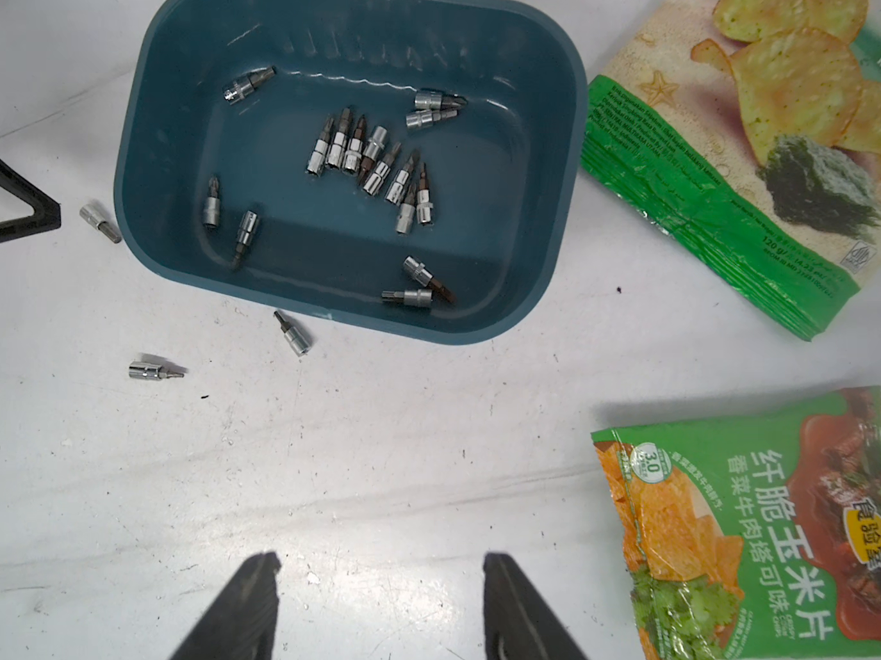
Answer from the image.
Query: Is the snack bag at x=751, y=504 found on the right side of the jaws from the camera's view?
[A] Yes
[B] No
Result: A
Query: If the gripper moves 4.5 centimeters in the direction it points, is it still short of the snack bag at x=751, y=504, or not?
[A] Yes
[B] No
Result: A
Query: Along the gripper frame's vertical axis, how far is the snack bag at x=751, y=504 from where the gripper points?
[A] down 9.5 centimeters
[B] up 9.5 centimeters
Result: A
